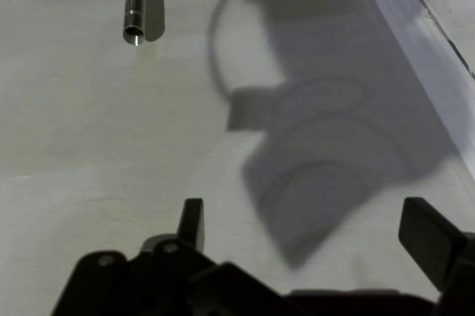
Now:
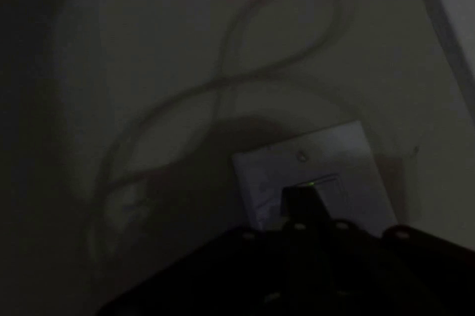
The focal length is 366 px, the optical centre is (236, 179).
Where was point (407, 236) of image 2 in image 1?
on the gripper
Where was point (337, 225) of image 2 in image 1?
on the gripper
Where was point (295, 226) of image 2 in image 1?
on the gripper
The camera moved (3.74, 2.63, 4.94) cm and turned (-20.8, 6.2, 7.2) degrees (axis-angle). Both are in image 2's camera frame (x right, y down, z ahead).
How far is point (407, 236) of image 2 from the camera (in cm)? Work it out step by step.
In image 1: it moves with the camera, so can't triangulate
Depth ≈ 11.9 cm
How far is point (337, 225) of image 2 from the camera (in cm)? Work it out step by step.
In image 1: it moves with the camera, so can't triangulate
Depth ≈ 13.0 cm
